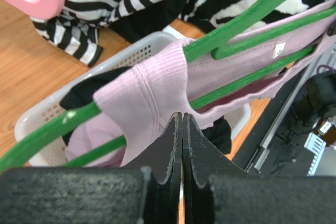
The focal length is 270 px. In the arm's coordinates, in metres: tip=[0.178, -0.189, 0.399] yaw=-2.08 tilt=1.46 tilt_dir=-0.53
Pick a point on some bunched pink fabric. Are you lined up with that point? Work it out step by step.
Bunched pink fabric: at (152, 96)
Spot straight below the gripper: (137, 214)
Offset right in the image: about -0.019 m (as if seen from straight overhead; perspective puts the point's pixel right of the landing spot)
Offset up in the image: about 0.005 m
Image right, in the arm's axes = (cos(yaw), sin(yaw)) = (cos(-2.08), sin(-2.08)) = (-0.487, -0.873)
Image up, in the arm's axes = (-sin(yaw), cos(yaw)) = (0.873, -0.487)
Move = offset right * image right + offset up * image up = -0.019 * (-0.487, -0.873) + 0.005 * (0.873, -0.487) = (0.014, 0.014) m
Goal = tip + move = (0.178, -0.189) + (0.014, 0.014) = (0.192, -0.175) m
Distance to move = sqrt(0.014^2 + 0.014^2) = 0.01980 m
Lined up (within 0.02 m)? 0.01980 < 0.02, so yes
